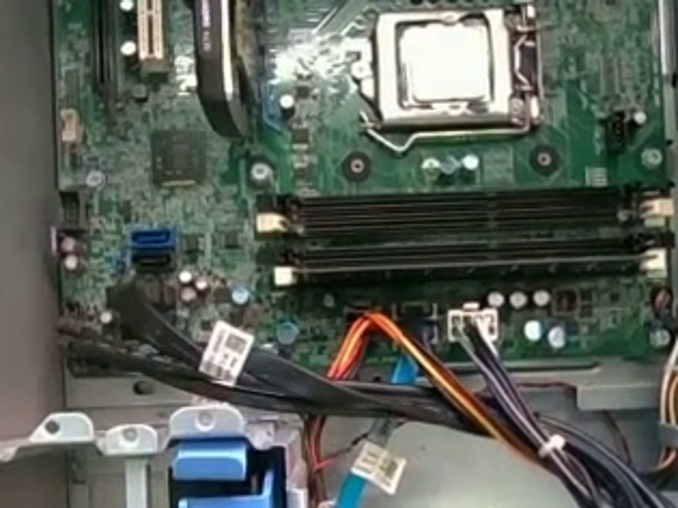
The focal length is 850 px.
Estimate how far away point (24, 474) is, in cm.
30.6
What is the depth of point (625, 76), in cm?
34.5
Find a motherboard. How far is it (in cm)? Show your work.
Location: (360, 82)
Edge pixels: (59, 111), (661, 111)
Span in the image = 661 − 59 = 602 px
Real span ≈ 24.4 cm
Depth = focal length × real span ÷ span in the image = 850 × 24.4 ÷ 602 = 34.5 cm
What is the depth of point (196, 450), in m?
0.200
